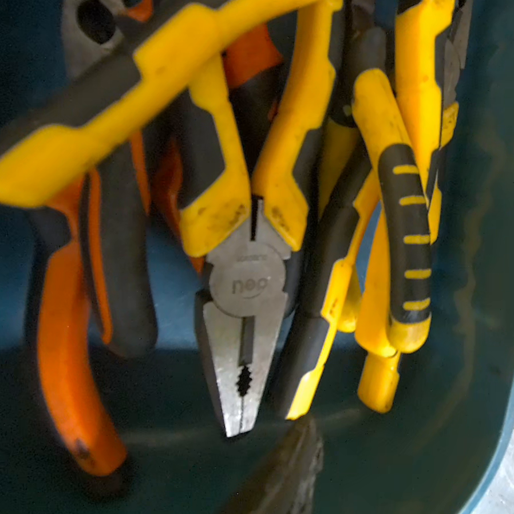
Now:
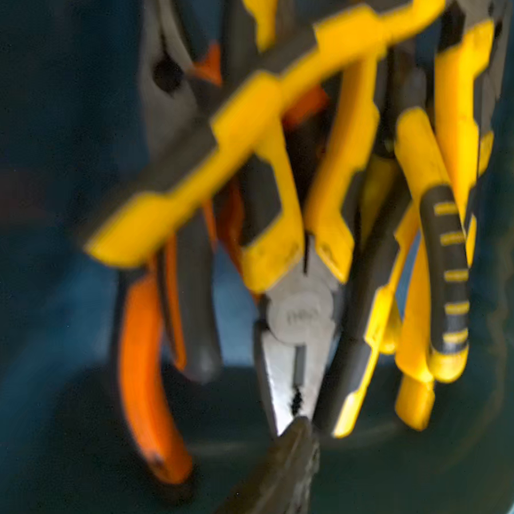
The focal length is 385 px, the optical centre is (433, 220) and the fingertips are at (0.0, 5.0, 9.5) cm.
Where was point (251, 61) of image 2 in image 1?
out of view
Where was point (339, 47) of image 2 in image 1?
out of view
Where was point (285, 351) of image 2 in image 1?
[230, 324]
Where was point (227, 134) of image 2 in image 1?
[153, 66]
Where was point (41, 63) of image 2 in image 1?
out of view
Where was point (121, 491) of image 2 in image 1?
[38, 484]
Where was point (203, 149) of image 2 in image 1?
[126, 83]
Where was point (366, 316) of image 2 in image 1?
[323, 289]
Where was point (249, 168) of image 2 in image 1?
[185, 115]
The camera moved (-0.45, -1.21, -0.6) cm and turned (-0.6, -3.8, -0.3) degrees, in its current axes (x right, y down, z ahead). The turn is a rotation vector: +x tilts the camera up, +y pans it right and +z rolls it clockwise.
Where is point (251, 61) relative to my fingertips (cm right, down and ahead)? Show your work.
Match in image 1: out of view, so can't triangulate
Estimated depth ~ 9.1 cm
Right of the camera ~ -4.3 cm
Down from the camera ~ -3.5 cm
From the fingertips = (right, down, depth) - fingertips = (-4.3, -3.5, 9.1) - (0.0, 5.0, 9.5) = (-4.3, -8.5, -0.4) cm
Would the fingertips close on that exact spot? no
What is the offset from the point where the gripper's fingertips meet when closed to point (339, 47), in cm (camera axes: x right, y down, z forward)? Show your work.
Match in image 1: out of view, so can't triangulate
Estimated depth ~ 10.0 cm
Right of the camera ~ -2.5 cm
Down from the camera ~ -4.2 cm
From the fingertips = (right, down, depth) - fingertips = (-2.5, -4.2, 10.0) - (0.0, 5.0, 9.5) = (-2.5, -9.2, 0.5) cm
Would the fingertips close on that exact spot? no
